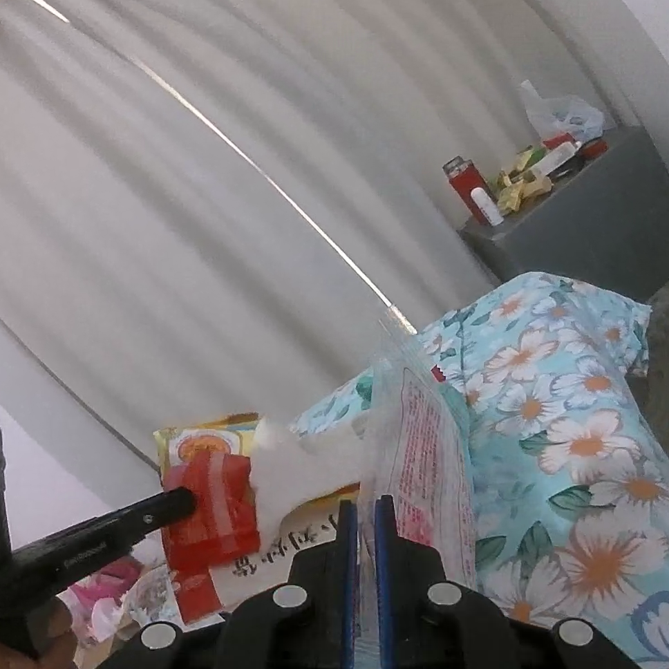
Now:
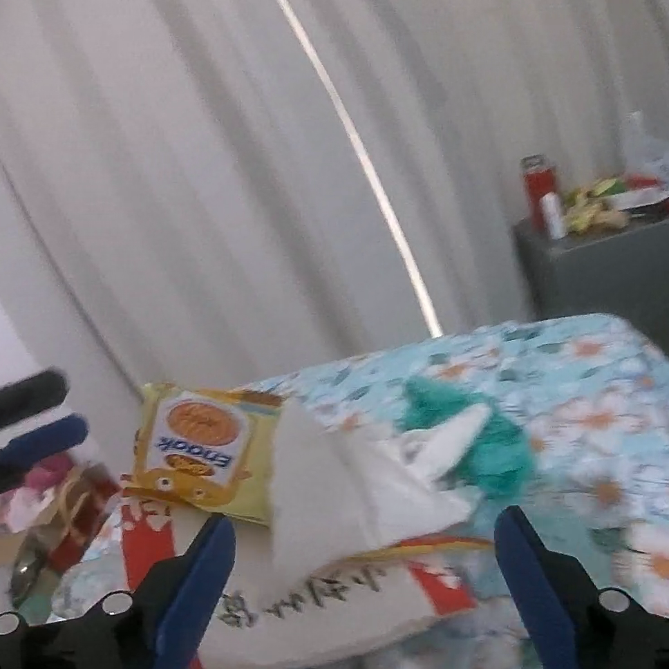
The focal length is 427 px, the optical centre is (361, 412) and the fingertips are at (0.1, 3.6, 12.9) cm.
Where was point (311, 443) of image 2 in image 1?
[284, 442]
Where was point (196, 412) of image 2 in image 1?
[197, 443]
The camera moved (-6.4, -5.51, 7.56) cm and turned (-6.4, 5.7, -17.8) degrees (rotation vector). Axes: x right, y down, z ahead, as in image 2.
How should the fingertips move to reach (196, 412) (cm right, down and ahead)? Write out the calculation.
Same point in image 1: (197, 443)
Lens distortion: small
With the camera's turn undone = (197, 443) rotated by (6.4, -5.7, 17.8) degrees = (152, 335)
Parallax in y = 335 − 412 = -77 px
Pixels from centre = 335 − 412 = -77 px
Depth = (focal length × move down − pixels from centre × move ahead) ÷ parallax = (427 × (-5.51) − (-77) × 7.56) ÷ (-77) = (-2352.77 − (-582.12)) ÷ (-77) = -1770.65 ÷ (-77) = 23.0 cm
Right of the camera ≈ -9.4 cm
Down from the camera ≈ 0.0 cm
Offset = (right, down, depth) − fingertips = (-9.4, 0.0, 23.0) − (0.1, 3.6, 12.9) = (-9.5, -3.6, 10.1) cm
Would the fingertips close on that exact spot? no
